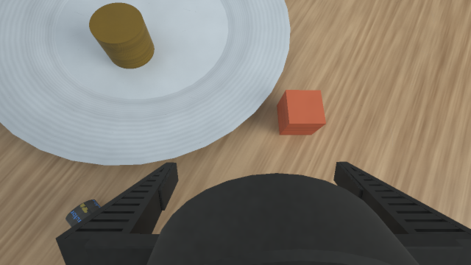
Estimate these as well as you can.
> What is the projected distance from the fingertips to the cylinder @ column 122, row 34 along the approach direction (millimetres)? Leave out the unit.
52
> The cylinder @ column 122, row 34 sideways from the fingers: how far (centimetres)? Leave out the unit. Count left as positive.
9.4
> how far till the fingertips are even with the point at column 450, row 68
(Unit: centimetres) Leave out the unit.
10.6
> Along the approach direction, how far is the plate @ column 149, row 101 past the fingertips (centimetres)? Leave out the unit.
5.3
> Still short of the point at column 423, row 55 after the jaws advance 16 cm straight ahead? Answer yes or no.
no
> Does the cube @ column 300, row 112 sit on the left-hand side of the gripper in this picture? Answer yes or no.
no
